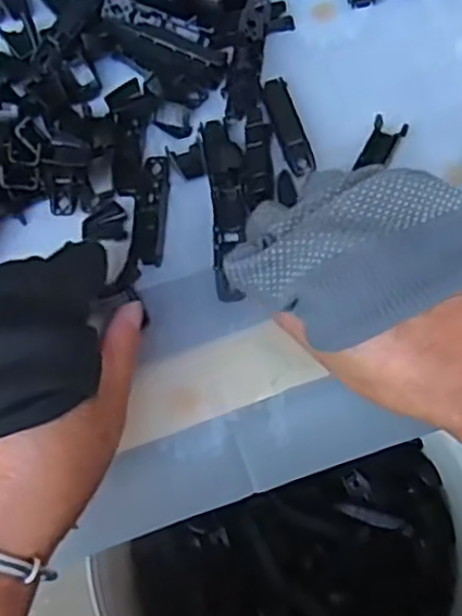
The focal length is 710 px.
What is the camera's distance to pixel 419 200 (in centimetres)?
30.2

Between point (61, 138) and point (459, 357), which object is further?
point (61, 138)

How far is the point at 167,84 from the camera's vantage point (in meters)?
0.412

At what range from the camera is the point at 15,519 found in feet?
0.874

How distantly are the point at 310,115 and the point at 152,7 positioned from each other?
11.1cm

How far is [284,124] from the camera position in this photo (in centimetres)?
39.3

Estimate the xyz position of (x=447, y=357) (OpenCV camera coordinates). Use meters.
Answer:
(0.088, 0.020, 0.282)

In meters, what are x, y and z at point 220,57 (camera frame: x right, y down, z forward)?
(-0.005, -0.142, 0.406)

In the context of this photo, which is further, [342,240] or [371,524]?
[371,524]

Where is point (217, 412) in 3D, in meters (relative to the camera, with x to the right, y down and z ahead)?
(-0.005, 0.050, 0.346)

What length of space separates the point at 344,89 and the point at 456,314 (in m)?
0.171

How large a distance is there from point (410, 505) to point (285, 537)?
0.352ft

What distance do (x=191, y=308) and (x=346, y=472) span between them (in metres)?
0.307

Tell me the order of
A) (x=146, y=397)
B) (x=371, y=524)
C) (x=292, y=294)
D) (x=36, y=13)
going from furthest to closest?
(x=371, y=524) → (x=36, y=13) → (x=146, y=397) → (x=292, y=294)

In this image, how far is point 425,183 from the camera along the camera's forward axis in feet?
0.998

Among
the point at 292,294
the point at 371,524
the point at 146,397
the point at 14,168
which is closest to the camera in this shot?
the point at 292,294

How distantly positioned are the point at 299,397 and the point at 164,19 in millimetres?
230

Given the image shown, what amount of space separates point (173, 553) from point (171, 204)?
319mm

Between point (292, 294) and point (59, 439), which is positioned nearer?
point (59, 439)

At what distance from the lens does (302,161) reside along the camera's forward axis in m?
0.384

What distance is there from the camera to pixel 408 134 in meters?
0.380

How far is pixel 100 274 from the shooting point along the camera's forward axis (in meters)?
0.321

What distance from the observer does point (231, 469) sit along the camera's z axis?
364 millimetres
